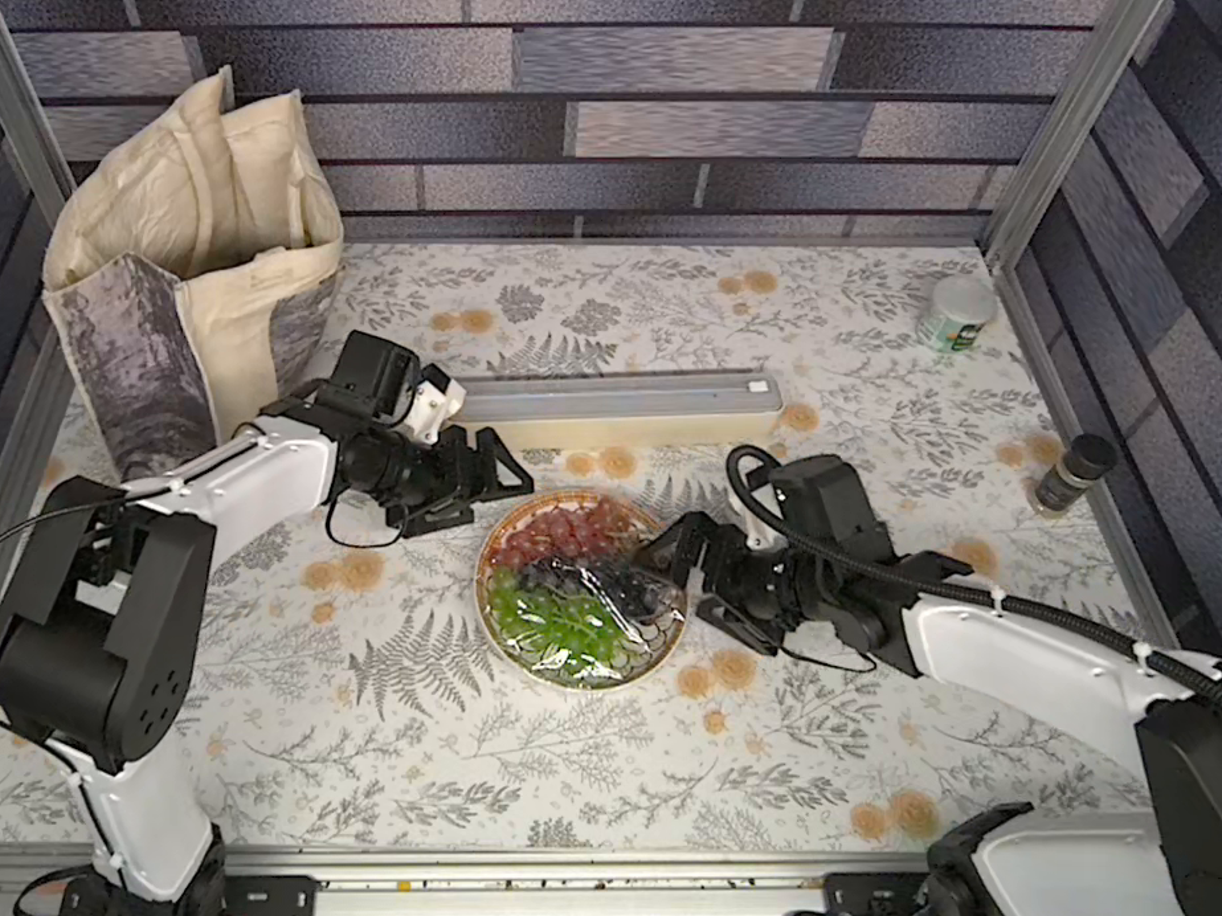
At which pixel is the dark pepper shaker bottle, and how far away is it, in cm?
(1092, 454), 91.8 cm
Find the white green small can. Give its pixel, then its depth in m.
(961, 306), 1.085 m
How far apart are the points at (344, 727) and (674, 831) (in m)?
0.298
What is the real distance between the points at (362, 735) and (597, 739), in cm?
20.9
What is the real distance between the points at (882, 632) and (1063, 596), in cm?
40.5
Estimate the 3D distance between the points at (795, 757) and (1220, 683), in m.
0.429
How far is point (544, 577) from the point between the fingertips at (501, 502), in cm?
8.1
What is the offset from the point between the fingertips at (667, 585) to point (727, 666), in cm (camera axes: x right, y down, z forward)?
5.7, 7.7, 0.8
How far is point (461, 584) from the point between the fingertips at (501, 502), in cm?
9.9
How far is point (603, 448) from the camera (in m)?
1.037
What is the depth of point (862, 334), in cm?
115.1
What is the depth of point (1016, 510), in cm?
99.6
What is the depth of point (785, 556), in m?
0.774
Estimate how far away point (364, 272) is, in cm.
121.2
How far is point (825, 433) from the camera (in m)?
1.060
